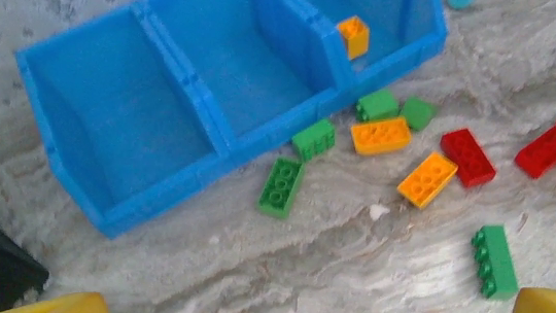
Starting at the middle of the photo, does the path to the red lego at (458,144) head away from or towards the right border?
towards
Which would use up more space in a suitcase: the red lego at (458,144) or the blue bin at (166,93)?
the blue bin
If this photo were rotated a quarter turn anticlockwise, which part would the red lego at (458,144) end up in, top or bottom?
top
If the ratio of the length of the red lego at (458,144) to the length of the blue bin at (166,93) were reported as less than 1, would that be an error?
no
